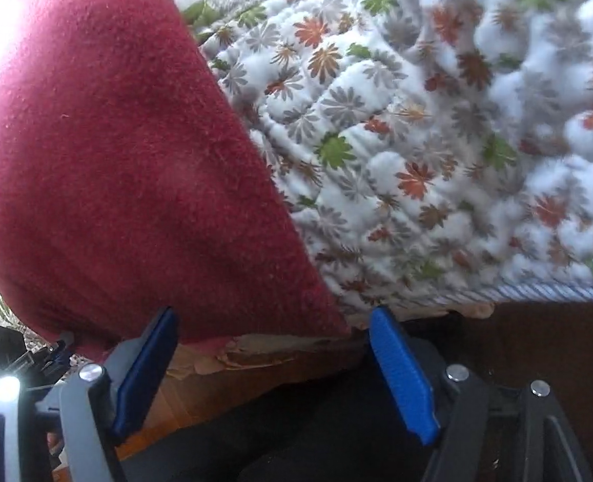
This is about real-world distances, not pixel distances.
- the spot at pixel (333, 62) → the spot at pixel (115, 240) length: 148 millimeters
- pixel of the quilt: (478, 100)
